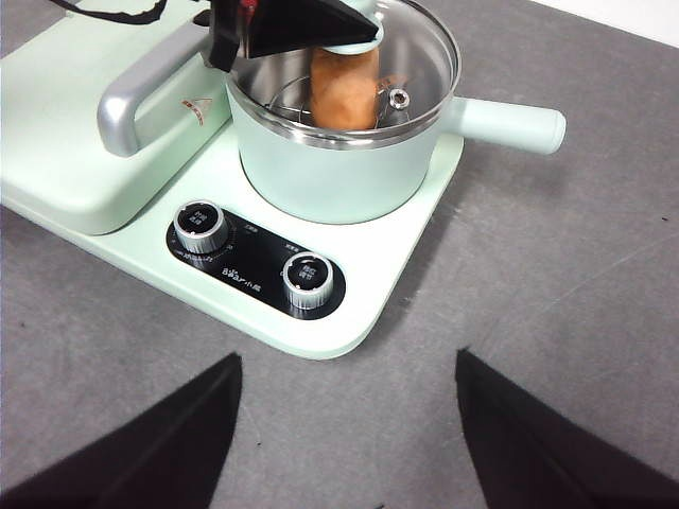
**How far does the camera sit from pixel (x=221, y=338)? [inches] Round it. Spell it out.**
Fourteen inches.

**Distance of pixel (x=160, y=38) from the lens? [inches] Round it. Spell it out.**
Sixteen inches.

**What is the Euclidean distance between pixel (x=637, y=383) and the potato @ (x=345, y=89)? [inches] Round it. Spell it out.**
Twelve inches.

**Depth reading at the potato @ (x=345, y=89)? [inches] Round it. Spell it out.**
Thirteen inches.

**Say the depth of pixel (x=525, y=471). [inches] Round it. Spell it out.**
Three inches.

